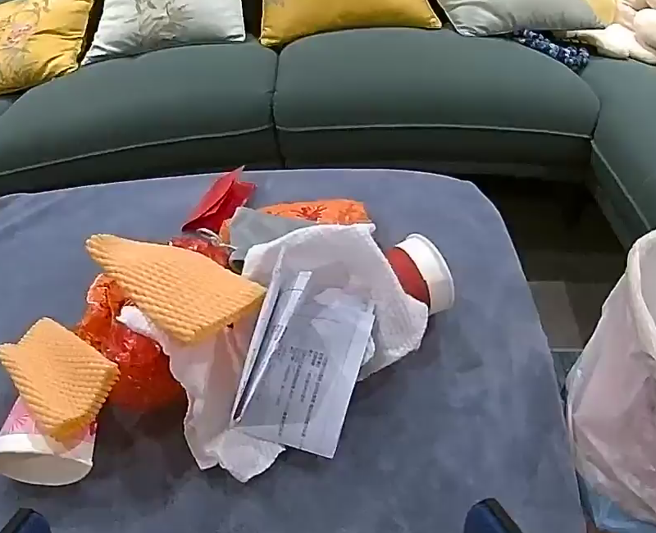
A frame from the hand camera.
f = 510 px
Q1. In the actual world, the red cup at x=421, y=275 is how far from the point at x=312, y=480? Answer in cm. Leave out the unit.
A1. 16.3

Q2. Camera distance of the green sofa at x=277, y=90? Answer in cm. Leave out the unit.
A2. 97.7

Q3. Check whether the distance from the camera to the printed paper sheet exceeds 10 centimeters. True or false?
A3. true

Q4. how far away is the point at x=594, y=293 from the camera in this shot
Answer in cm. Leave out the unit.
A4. 104.6

